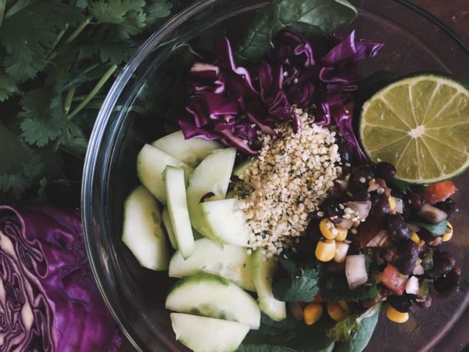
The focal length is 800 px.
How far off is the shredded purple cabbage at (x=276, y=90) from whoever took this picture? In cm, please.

34.3 cm

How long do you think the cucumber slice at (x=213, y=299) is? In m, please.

0.039 m

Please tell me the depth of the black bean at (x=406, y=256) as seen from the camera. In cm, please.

33.2 cm

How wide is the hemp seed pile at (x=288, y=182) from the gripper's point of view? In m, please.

0.034 m

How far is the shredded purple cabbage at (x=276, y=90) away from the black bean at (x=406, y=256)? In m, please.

0.089 m

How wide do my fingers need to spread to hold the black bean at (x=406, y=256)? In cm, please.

0.9 cm

